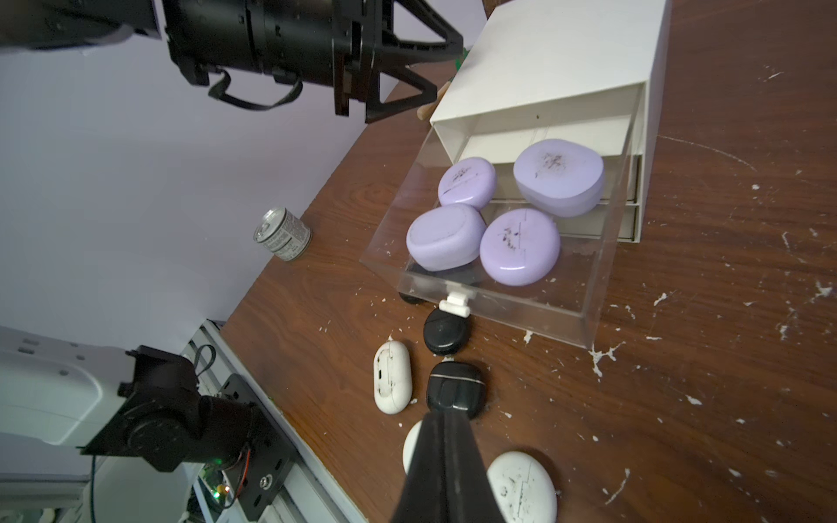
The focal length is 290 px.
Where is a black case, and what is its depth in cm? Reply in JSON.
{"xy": [454, 391], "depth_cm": 25.9}
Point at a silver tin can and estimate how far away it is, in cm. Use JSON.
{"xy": [281, 234], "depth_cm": 52.8}
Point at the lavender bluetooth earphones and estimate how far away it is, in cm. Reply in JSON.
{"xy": [446, 236], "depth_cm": 21.0}
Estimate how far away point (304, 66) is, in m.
0.237
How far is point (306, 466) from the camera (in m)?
0.325
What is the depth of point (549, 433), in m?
0.228
